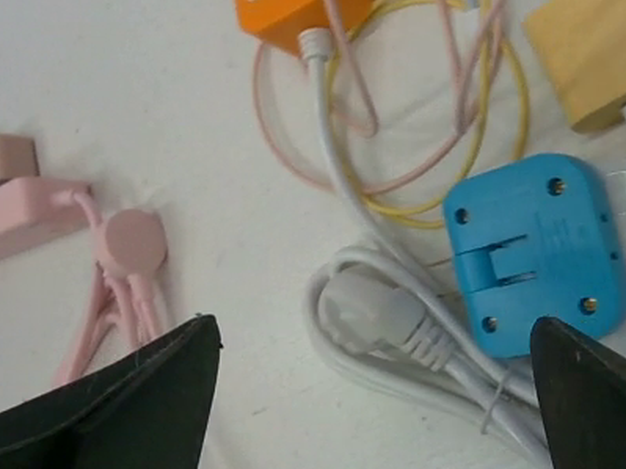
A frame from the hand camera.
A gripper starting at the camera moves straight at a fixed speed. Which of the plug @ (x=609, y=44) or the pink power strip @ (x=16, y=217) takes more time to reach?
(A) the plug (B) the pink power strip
B
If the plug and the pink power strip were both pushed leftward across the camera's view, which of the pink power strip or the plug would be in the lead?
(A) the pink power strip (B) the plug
A
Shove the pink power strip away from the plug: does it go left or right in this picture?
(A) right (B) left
B
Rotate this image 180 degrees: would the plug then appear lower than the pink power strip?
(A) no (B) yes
B
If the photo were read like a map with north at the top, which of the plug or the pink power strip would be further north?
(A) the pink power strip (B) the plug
B
